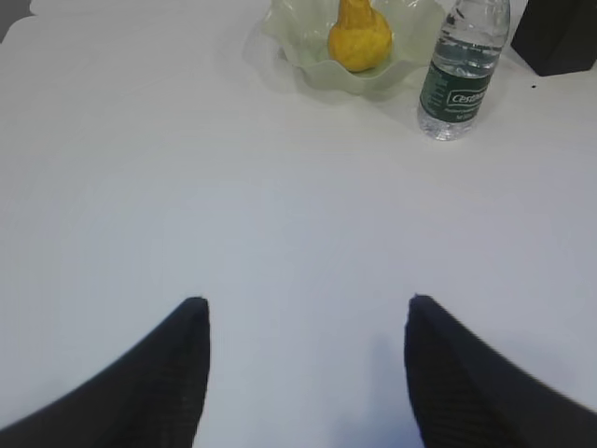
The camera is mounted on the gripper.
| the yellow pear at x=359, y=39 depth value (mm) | 519 |
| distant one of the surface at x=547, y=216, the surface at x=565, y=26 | surface at x=565, y=26 |
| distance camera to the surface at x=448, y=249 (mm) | 403 |
